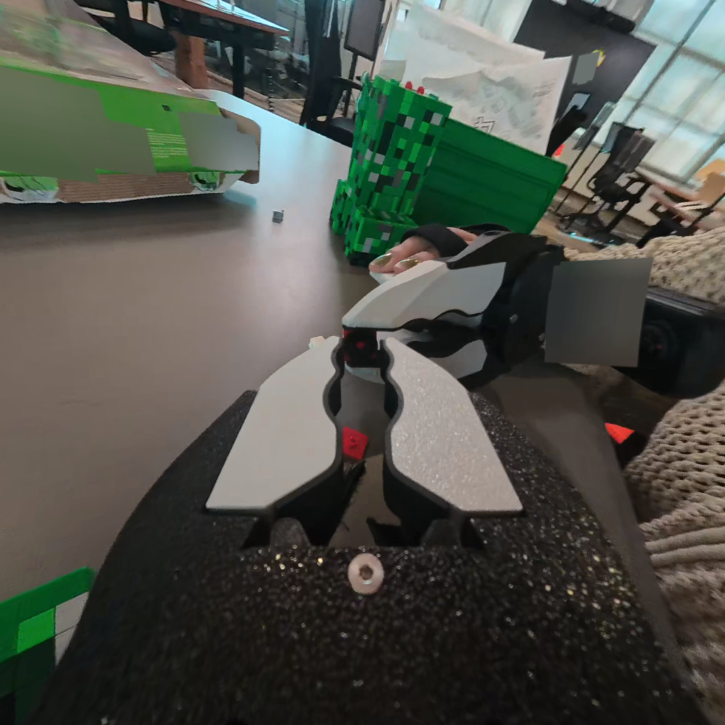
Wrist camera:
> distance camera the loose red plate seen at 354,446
17.9 centimetres
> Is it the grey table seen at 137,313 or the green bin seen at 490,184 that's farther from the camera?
the green bin
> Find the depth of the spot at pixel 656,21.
394.7 centimetres
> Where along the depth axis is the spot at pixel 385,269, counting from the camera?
17.3 centimetres
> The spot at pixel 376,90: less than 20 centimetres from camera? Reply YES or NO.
NO
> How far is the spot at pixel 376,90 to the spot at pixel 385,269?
20.2 centimetres
